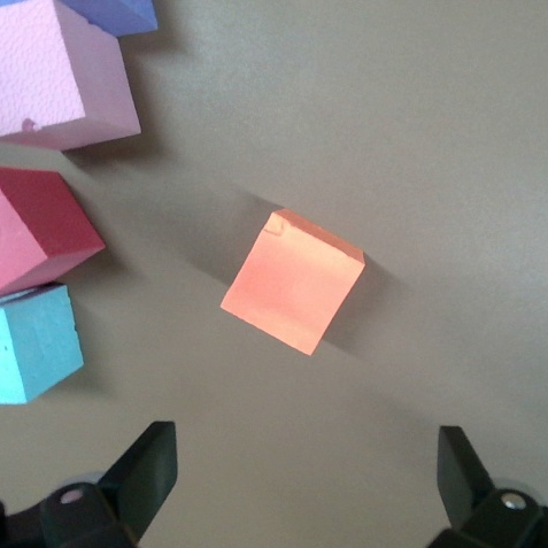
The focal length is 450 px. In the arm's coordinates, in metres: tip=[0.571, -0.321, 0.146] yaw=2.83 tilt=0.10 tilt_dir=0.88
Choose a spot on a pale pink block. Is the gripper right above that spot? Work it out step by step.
Pale pink block: at (45, 74)
Spot straight below the gripper: (329, 329)
Error right in the picture ~ -0.142 m
Error up in the picture ~ 0.157 m
Picture right, in the arm's axes = (cos(yaw), sin(yaw)) = (cos(2.83), sin(2.83)) = (-0.952, 0.307)
Picture up, in the arm's axes = (-sin(yaw), cos(yaw)) = (-0.307, -0.952)
Move = error right * picture right + error up * picture up = -0.142 * (-0.952, 0.307) + 0.157 * (-0.307, -0.952) = (0.087, -0.193) m
Goal = tip + move = (0.571, -0.321) + (0.087, -0.193) = (0.658, -0.514) m
Distance to move = sqrt(0.087**2 + (-0.193)**2) = 0.212 m
Lined up (within 0.02 m)? 0.212 >= 0.02, so no
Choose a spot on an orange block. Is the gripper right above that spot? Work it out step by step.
Orange block: at (300, 270)
Spot straight below the gripper: (329, 329)
Error right in the picture ~ -0.011 m
Error up in the picture ~ 0.052 m
Picture right, in the arm's axes = (cos(yaw), sin(yaw)) = (cos(2.83), sin(2.83)) = (-0.952, 0.307)
Picture up, in the arm's axes = (-sin(yaw), cos(yaw)) = (-0.307, -0.952)
Move = error right * picture right + error up * picture up = -0.011 * (-0.952, 0.307) + 0.052 * (-0.307, -0.952) = (-0.005, -0.053) m
Goal = tip + move = (0.571, -0.321) + (-0.005, -0.053) = (0.566, -0.374) m
Distance to move = sqrt((-0.005)**2 + (-0.053)**2) = 0.053 m
Lined up (within 0.02 m)? 0.053 >= 0.02, so no
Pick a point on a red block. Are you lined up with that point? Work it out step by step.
Red block: at (29, 232)
Spot straight below the gripper: (329, 329)
Error right in the picture ~ -0.166 m
Error up in the picture ~ 0.075 m
Picture right, in the arm's axes = (cos(yaw), sin(yaw)) = (cos(2.83), sin(2.83)) = (-0.952, 0.307)
Picture up, in the arm's axes = (-sin(yaw), cos(yaw)) = (-0.307, -0.952)
Move = error right * picture right + error up * picture up = -0.166 * (-0.952, 0.307) + 0.075 * (-0.307, -0.952) = (0.135, -0.122) m
Goal = tip + move = (0.571, -0.321) + (0.135, -0.122) = (0.706, -0.443) m
Distance to move = sqrt(0.135**2 + (-0.122)**2) = 0.182 m
Lined up (within 0.02 m)? 0.182 >= 0.02, so no
